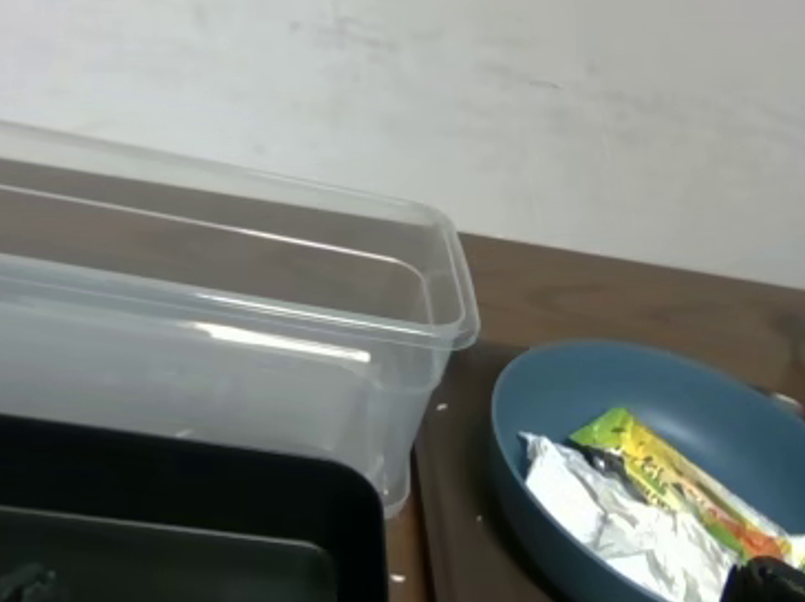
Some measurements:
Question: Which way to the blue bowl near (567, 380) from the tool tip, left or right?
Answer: right

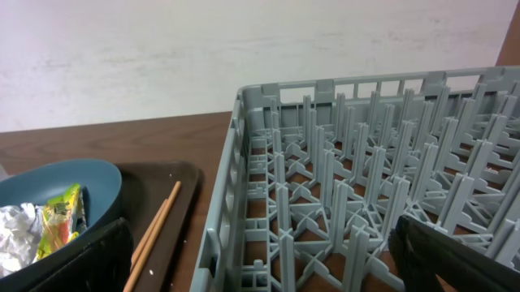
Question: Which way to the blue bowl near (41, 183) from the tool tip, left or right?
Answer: left

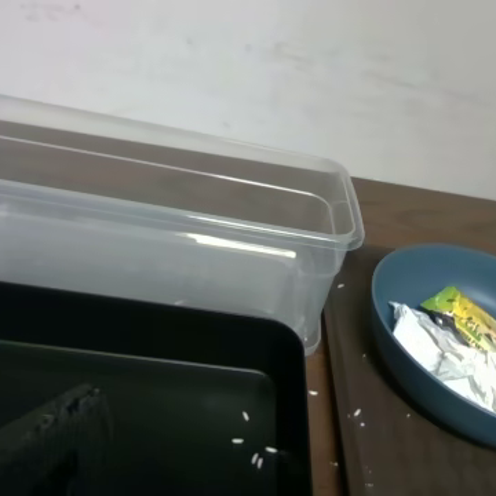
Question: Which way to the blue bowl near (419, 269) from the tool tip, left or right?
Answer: right

